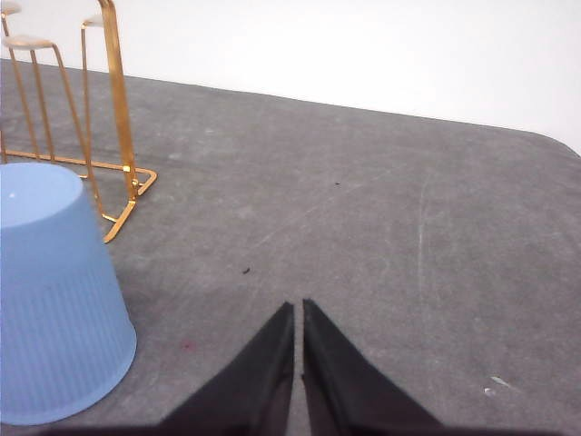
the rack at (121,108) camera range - 12.7 inches
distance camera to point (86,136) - 18.8 inches
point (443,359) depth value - 10.4 inches
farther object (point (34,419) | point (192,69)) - point (192,69)
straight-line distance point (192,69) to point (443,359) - 23.4 inches
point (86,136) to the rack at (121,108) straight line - 7.4 inches
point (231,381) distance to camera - 3.1 inches
